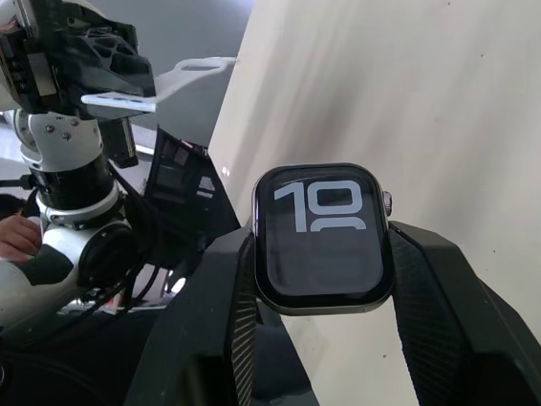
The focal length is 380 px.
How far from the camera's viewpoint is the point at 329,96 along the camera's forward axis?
0.954ft

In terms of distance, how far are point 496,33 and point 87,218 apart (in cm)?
31.2

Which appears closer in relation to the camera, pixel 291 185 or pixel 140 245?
pixel 291 185

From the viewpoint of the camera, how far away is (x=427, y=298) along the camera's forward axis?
2.75 inches

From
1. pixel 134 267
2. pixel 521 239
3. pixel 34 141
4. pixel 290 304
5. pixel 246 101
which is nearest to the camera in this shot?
pixel 290 304

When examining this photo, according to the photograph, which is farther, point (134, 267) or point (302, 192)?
point (134, 267)

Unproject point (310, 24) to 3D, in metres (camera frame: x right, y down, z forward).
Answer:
(0.039, -0.177, 0.365)

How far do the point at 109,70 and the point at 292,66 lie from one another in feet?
0.883

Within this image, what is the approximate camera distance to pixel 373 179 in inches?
4.12

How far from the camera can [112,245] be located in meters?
0.325

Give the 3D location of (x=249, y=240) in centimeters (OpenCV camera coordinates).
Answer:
(-0.5, 0.9, 9.6)

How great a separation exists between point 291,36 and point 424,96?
265mm

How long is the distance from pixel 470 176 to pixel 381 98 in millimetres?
90

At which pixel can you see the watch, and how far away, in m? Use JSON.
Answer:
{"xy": [320, 238], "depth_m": 0.095}

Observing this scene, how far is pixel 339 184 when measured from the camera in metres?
0.103

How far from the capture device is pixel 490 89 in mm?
153

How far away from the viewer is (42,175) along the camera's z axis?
292 millimetres

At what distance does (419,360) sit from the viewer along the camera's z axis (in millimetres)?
75
